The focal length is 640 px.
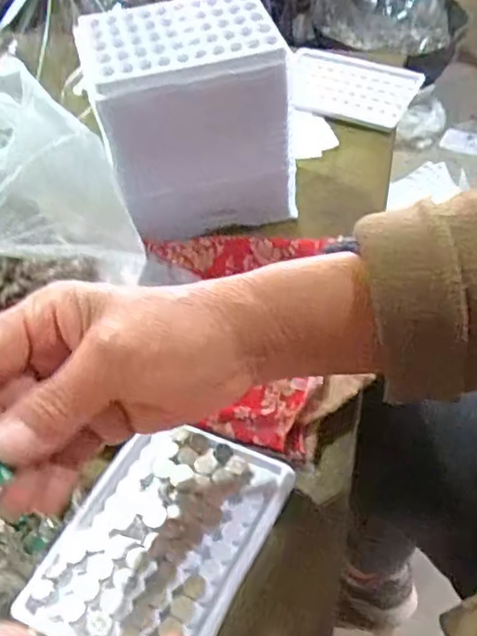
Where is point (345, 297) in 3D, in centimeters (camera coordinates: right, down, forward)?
(4.8, -0.9, 28.5)

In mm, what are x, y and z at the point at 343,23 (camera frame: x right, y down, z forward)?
(282, -767, 1773)

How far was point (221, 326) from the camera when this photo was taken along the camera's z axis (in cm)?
26.8

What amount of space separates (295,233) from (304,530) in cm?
25.6

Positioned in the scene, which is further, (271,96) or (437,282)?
(271,96)

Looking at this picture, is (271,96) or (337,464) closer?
(337,464)

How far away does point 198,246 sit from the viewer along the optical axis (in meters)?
0.468

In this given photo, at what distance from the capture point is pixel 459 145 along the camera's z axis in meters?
1.730

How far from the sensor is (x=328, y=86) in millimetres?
615

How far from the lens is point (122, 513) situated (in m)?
0.335

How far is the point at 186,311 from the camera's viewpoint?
265mm

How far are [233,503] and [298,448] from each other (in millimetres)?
54

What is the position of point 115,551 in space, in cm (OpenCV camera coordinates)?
(-6.2, 11.8, 32.0)

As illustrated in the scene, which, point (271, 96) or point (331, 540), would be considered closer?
point (331, 540)

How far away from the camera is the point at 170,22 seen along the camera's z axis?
17.87 inches

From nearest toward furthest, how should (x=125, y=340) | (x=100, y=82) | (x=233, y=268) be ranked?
(x=125, y=340) → (x=100, y=82) → (x=233, y=268)

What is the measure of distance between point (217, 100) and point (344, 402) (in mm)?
210

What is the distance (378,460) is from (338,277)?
0.752ft

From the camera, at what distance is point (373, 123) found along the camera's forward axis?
0.574m

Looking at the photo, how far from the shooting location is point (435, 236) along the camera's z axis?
278mm

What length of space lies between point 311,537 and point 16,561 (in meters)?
0.154

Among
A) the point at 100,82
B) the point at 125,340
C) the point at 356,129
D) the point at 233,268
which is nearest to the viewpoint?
the point at 125,340

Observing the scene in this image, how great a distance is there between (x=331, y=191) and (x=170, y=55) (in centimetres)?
16.8
